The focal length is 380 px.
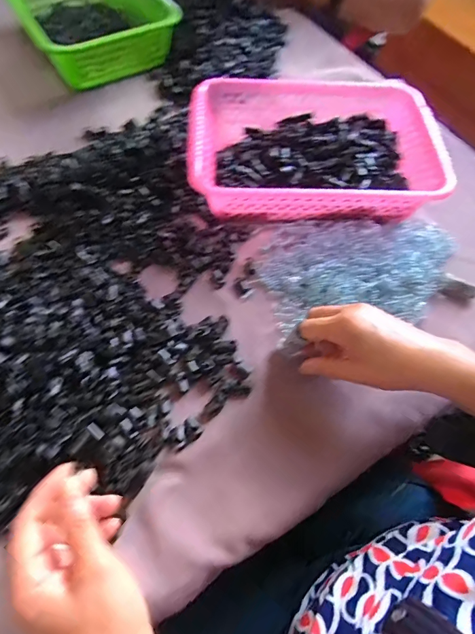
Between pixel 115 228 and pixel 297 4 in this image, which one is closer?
pixel 115 228

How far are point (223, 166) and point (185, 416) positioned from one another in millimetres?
344

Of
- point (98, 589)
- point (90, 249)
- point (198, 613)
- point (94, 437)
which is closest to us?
point (98, 589)

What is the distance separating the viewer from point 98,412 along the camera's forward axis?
1.177ft

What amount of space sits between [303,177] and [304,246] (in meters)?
0.100

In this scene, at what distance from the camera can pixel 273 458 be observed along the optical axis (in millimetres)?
366

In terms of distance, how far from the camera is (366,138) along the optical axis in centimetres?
53.5

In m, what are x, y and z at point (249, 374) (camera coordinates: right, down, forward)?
(0.012, 0.060, 0.399)

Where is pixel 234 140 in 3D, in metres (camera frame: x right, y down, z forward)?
(-0.004, -0.264, 0.572)

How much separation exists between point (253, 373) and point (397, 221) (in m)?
0.277

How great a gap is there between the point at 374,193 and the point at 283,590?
1.454 ft

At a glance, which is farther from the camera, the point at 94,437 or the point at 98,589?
the point at 94,437

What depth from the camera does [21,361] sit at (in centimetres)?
35.0

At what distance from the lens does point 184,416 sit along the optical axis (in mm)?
374

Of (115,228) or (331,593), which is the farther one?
(115,228)

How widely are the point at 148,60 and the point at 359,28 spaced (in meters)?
0.550

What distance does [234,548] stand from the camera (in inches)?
12.96

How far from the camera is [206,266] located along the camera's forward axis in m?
0.459

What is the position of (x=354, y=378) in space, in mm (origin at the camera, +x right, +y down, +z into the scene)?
(107, 56, 354)

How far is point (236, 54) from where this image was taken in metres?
0.665

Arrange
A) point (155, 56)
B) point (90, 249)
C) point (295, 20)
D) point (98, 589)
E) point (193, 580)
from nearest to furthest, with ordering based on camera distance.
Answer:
1. point (98, 589)
2. point (193, 580)
3. point (90, 249)
4. point (155, 56)
5. point (295, 20)

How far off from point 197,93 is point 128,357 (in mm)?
363

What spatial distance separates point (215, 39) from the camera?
2.132ft
